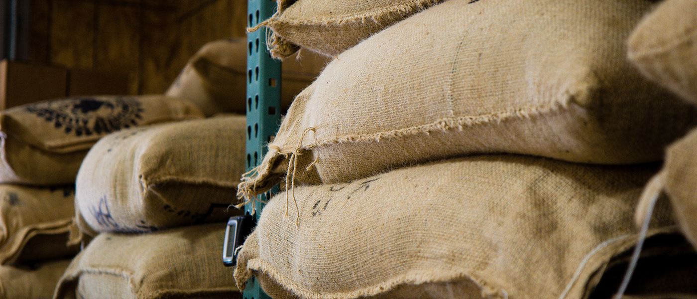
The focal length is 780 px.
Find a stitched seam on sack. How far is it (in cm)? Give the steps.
Position in the image: (441, 126)
Opposite edges: (303, 147), (566, 107)
Size in pixels = √((566 − 303)² + (147 − 107)²) = 266 px
Actual size ≈ 49.0 cm
Depth = focal length × actual size / size in pixels = 780 × 49.0 / 266 = 143.7 cm
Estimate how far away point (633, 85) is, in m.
1.233
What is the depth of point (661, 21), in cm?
113.8
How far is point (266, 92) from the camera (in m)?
2.011
